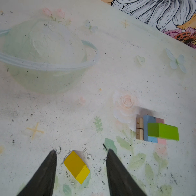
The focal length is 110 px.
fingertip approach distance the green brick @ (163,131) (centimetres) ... 12
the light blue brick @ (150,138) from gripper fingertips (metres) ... 0.24
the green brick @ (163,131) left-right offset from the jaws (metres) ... right by 0.18
